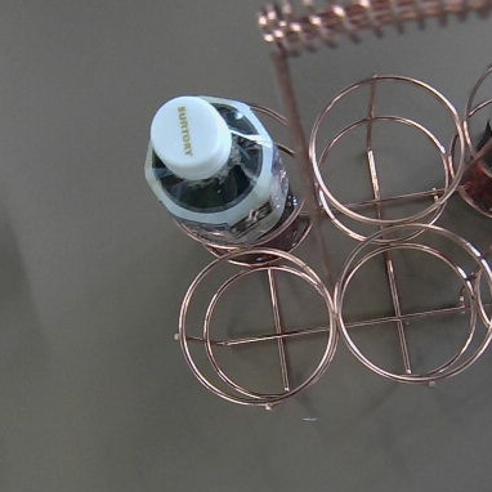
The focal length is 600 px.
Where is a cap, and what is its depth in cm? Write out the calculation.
Pixel: (191, 137)
Edges: (161, 108), (220, 167)
Apparent size = √((220 - 161)² + (167 - 108)²) = 83 px
Physical size ≈ 3.1 cm
Depth = focal length × physical size / apparent size = 600 × 3.1 / 83 = 22.4 cm
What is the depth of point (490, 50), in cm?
43.0
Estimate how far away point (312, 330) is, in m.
0.415
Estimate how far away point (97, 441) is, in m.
0.422
